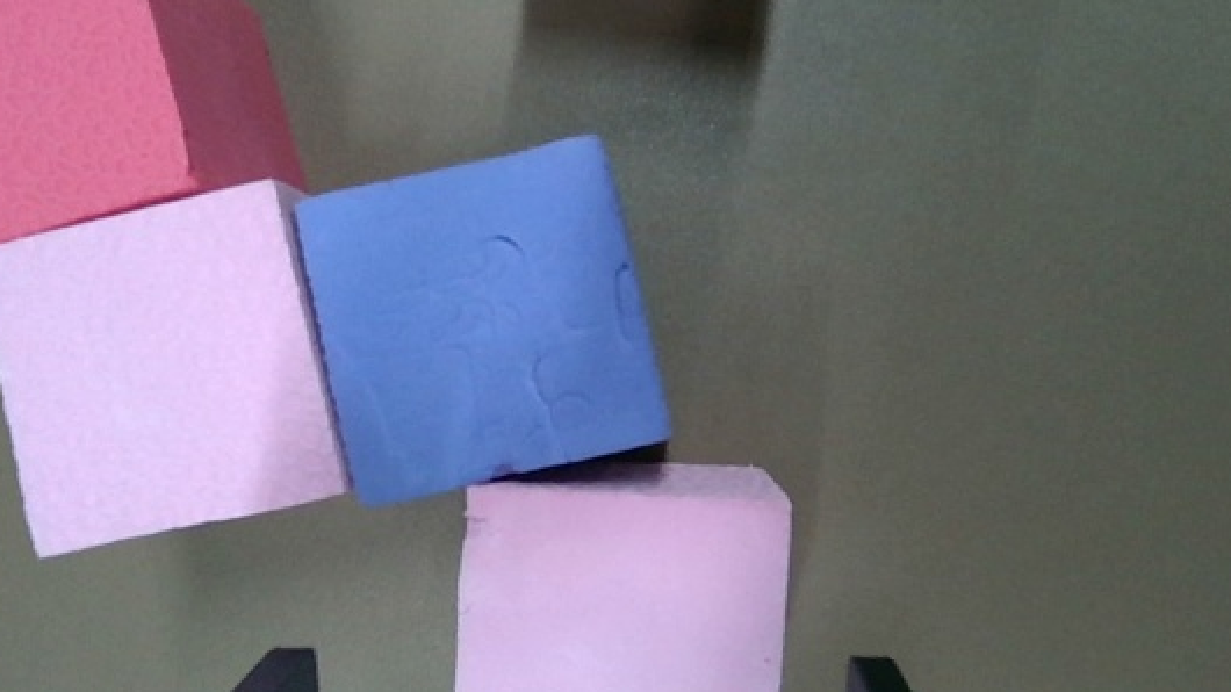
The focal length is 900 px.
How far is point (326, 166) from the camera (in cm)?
22.7
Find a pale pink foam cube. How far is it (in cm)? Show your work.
Pixel: (623, 651)
Endpoints: (459, 637), (784, 658)
Size in pixels = sqrt((784 - 459)**2 + (658 - 637)**2) = 326 px
Real size ~ 6.0 cm
Depth = focal length * real size / size in pixels = 900 * 6.0 / 326 = 16.6 cm
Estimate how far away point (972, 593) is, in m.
0.221
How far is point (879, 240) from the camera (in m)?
0.221
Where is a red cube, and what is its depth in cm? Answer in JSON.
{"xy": [66, 75], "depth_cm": 17.0}
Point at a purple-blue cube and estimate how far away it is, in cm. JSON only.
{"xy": [484, 351], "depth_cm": 16.8}
